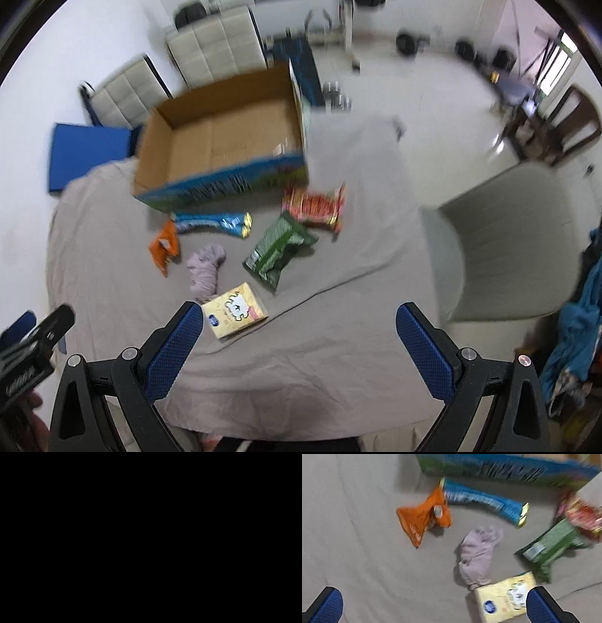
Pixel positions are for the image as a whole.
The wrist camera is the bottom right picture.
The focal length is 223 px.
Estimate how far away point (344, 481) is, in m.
0.439
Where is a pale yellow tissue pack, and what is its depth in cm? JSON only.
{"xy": [501, 599], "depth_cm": 31.1}
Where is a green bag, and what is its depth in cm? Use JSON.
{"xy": [552, 547], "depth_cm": 32.9}
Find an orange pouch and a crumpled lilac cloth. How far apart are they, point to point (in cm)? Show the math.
Orange pouch: at (423, 516), depth ~ 37.1 cm
Crumpled lilac cloth: at (477, 555), depth ~ 34.7 cm
Gap across the image ~ 10.6 cm
Depth gap = 37.1 - 34.7 = 2.4 cm
Straight-line distance = sqrt(gap across the image**2 + depth gap**2) = sqrt(10.6**2 + 2.4**2) = 10.9 cm
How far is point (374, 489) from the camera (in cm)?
42.8
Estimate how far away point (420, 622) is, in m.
0.350
